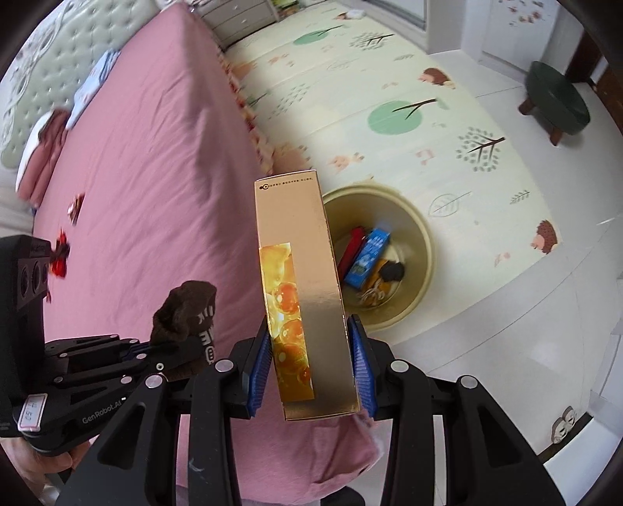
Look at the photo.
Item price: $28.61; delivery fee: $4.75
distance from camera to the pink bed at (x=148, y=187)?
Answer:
277 millimetres.
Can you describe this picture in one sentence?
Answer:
A black gripper holds a tall gold box above a round bin with a few small items in it, beside a pink-covered bed and a patterned mat on a pale tiled floor.
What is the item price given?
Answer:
The item price is $28.61.
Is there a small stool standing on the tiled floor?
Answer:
Yes, a small dark green stool stands on the tiled floor.
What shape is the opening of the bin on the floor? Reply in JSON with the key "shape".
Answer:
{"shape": "round"}
